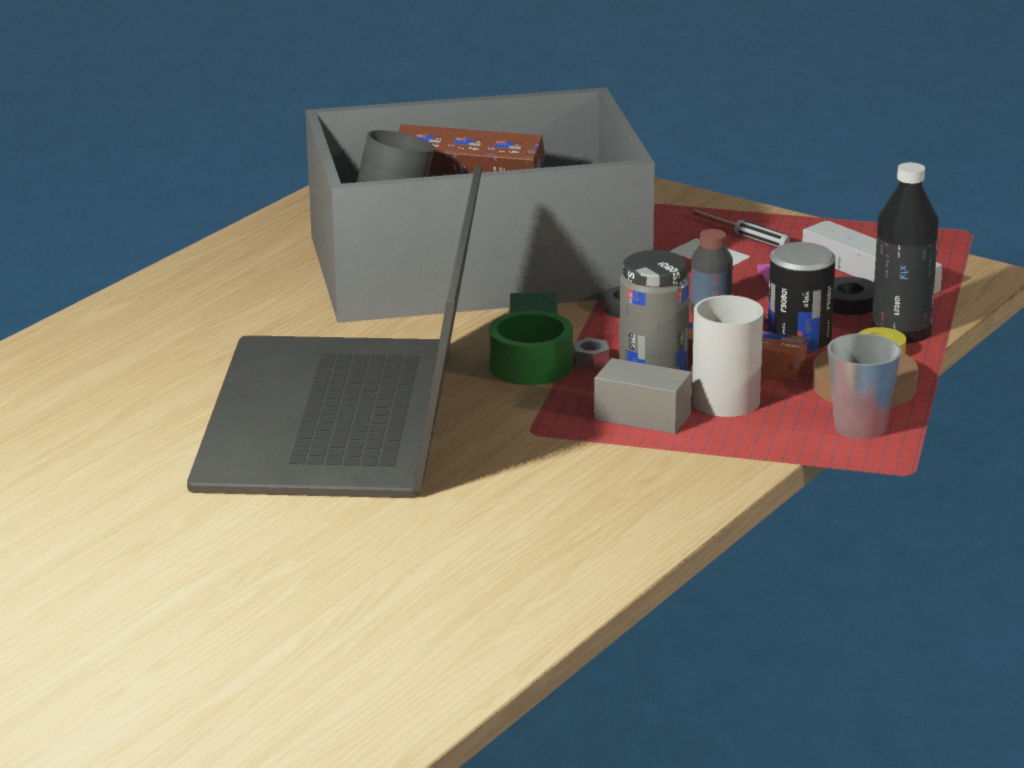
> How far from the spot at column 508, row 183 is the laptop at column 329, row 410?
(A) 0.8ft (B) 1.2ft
(B)
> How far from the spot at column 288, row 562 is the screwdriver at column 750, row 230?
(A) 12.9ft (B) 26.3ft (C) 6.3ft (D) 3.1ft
(D)
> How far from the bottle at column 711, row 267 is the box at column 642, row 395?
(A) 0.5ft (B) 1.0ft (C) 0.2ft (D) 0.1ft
(B)
